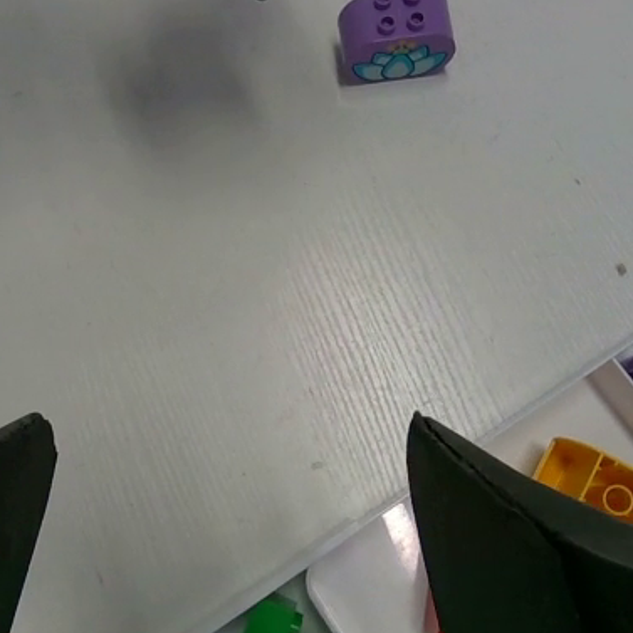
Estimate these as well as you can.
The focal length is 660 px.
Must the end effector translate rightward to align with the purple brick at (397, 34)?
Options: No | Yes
Yes
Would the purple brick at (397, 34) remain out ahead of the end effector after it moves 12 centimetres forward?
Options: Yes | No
Yes
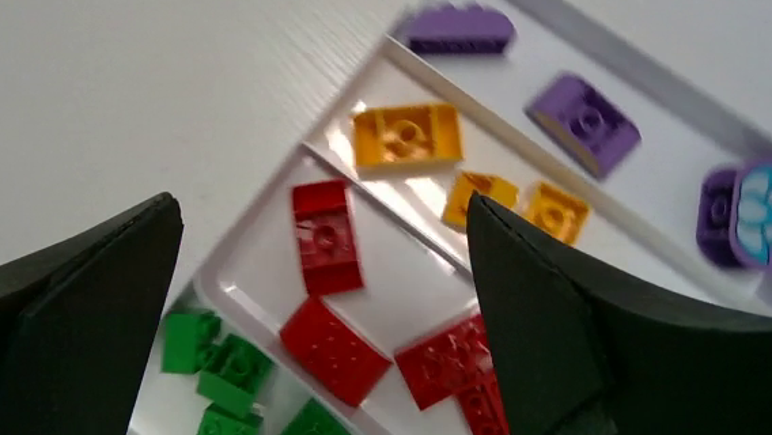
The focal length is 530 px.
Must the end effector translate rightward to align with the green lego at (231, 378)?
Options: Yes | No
No
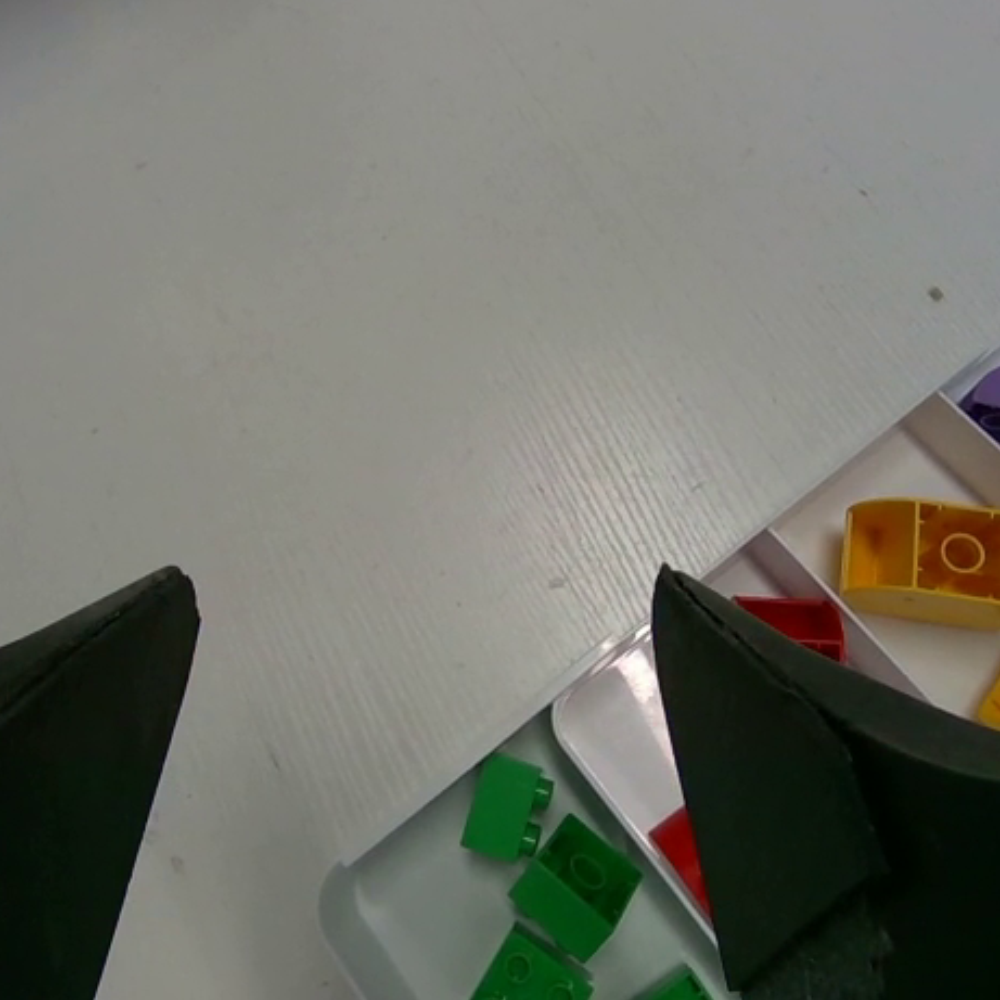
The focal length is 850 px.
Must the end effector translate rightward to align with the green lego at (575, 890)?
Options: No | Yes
Yes
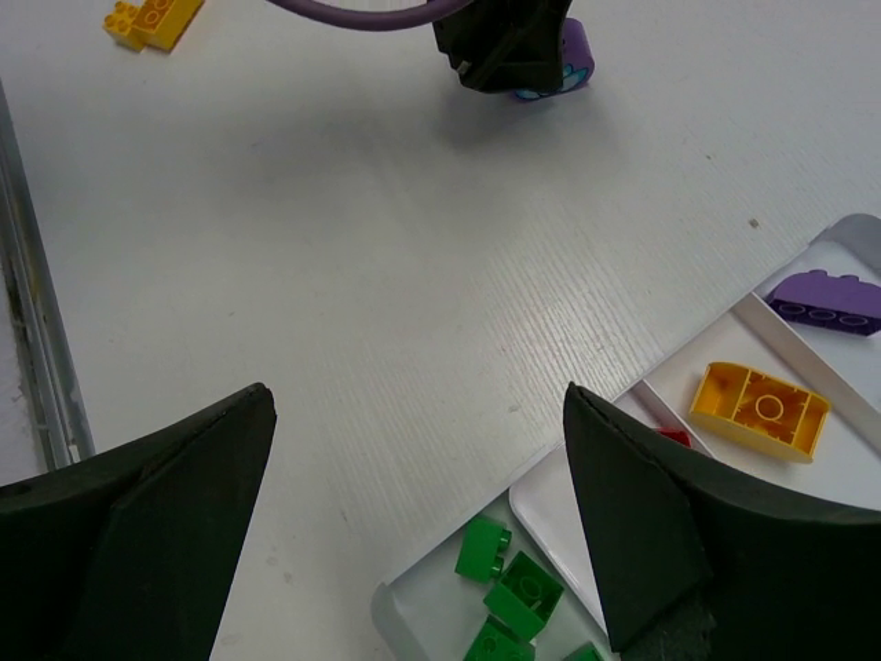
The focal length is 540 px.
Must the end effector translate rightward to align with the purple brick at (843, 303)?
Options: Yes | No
Yes
